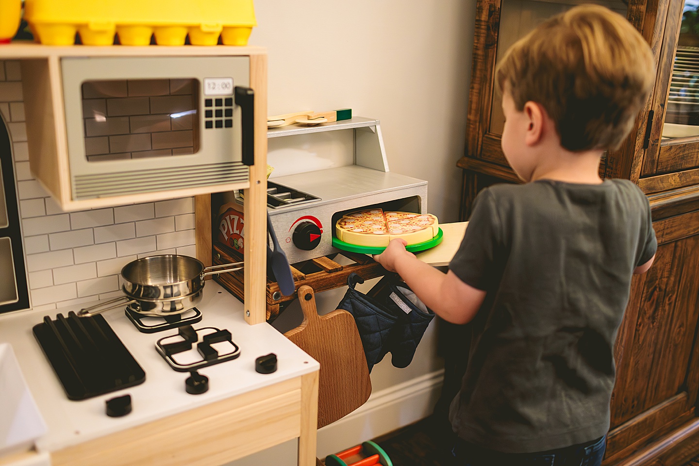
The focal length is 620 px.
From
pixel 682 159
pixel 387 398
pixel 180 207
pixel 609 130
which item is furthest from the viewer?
pixel 387 398

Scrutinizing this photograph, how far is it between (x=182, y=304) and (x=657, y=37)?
4.43 ft

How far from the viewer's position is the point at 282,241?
1449 millimetres

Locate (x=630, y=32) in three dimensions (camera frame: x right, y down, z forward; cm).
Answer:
(43, -31, 94)

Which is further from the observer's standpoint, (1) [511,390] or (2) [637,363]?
(2) [637,363]

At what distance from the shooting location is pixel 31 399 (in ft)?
3.45

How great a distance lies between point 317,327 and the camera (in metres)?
1.46

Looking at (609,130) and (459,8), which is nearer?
(609,130)

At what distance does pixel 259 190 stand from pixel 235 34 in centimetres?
31

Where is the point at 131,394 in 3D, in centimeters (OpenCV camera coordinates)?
(-39, 29, 110)

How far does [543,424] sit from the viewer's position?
3.62 ft

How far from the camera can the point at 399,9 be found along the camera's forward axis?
6.13 feet

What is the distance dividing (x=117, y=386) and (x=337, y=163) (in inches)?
39.2

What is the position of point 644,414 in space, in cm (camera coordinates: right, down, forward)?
(106, 66, 222)

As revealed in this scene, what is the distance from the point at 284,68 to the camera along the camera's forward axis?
1692 mm

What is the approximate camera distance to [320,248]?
5.03ft

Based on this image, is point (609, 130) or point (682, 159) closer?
point (609, 130)

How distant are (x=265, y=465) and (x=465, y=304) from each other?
0.54 metres

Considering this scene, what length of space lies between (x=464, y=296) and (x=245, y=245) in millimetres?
504

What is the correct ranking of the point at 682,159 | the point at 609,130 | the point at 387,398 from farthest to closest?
the point at 387,398
the point at 682,159
the point at 609,130

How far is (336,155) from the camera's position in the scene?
6.16 ft

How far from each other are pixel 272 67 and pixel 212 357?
2.73 feet

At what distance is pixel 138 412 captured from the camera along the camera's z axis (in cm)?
105
